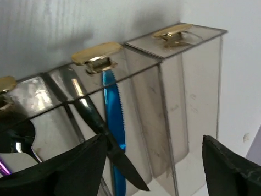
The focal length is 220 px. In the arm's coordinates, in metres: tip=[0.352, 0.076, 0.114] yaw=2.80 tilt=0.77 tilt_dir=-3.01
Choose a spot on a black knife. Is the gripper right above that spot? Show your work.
Black knife: pixel (129, 173)
Going straight down, the gripper lands at: (89, 90)
Offset right in the picture ≈ 0.030 m
Offset up in the picture ≈ -0.133 m
Picture right, in the arm's axes = (cos(yaw), sin(yaw)) = (cos(2.80), sin(2.80)) = (-0.942, 0.335)
Picture up, in the arm's axes = (-sin(yaw), cos(yaw)) = (-0.335, -0.942)
Move = offset right × picture right + offset up × picture up = 0.030 × (-0.942, 0.335) + (-0.133) × (-0.335, -0.942) = (0.016, 0.135) m
Target = tip + move = (0.352, 0.076) + (0.016, 0.135) = (0.368, 0.211) m
Length of the move = √(0.016² + 0.135²) = 0.136 m
Lined up (within 0.02 m)? 0.136 ≥ 0.02, so no
